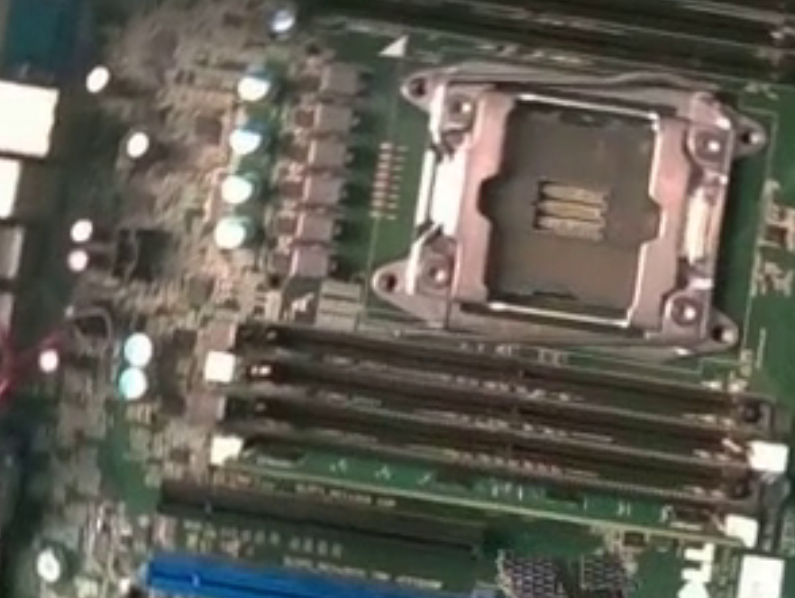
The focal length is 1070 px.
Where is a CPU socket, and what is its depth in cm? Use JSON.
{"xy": [569, 201], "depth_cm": 30.2}
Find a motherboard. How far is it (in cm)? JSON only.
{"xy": [509, 225], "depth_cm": 30.1}
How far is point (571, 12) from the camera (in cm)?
30.4
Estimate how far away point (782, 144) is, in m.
0.30
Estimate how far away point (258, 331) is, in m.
0.29
